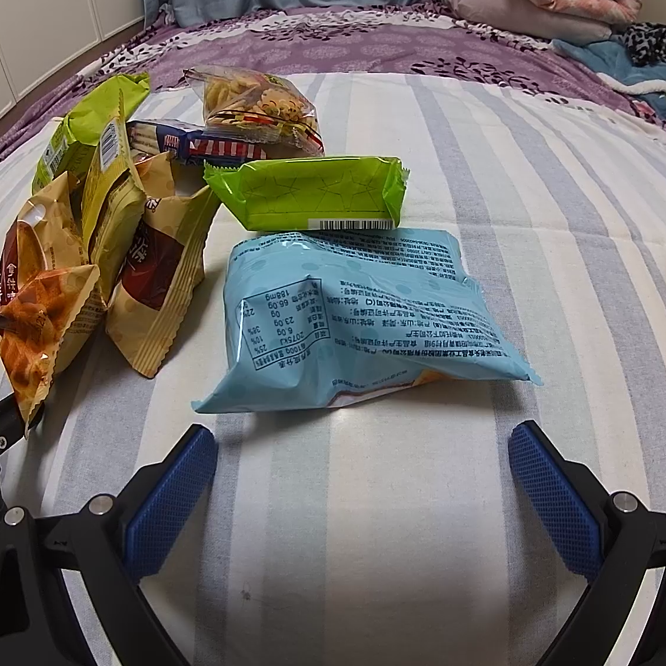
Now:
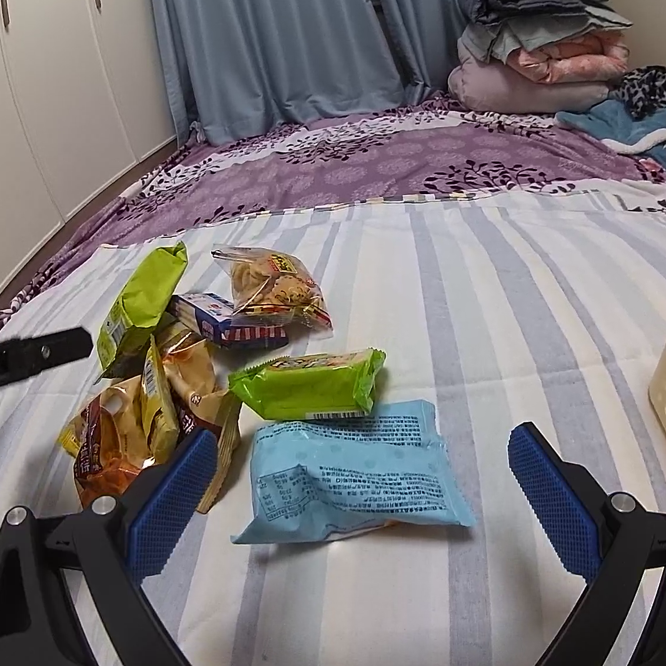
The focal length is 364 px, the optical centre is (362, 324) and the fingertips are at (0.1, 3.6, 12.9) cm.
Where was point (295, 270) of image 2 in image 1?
[285, 86]
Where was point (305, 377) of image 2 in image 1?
[313, 168]
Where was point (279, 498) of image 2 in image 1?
[273, 332]
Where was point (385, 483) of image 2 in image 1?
[431, 314]
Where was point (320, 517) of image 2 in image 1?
[329, 368]
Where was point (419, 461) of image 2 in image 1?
[461, 297]
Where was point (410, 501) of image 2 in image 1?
[469, 341]
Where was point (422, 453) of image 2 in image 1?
[460, 289]
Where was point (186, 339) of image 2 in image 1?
[142, 157]
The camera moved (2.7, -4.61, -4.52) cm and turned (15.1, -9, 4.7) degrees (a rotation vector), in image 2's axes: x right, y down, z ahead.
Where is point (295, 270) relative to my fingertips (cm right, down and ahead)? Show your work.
Match in image 1: (285, 86)
Lens distortion: too large to triangulate
Estimated depth ≈ 26.8 cm
Right of the camera ≈ -5.1 cm
Down from the camera ≈ -4.0 cm
Offset = (right, down, depth) − fingertips = (-5.1, -4.0, 26.8) − (0.1, 3.6, 12.9) = (-5.2, -7.6, 13.9) cm
Would closing now pinch that exact spot? no
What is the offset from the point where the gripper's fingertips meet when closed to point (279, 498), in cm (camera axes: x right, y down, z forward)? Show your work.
Match in image 1: (273, 332)
Lens distortion: too large to triangulate
Estimated depth ≈ 13.9 cm
Right of the camera ≈ -3.5 cm
Down from the camera ≈ 7.4 cm
Offset = (right, down, depth) − fingertips = (-3.5, 7.4, 13.9) − (0.1, 3.6, 12.9) = (-3.6, 3.8, 1.0) cm
Would closing now pinch that exact spot? no
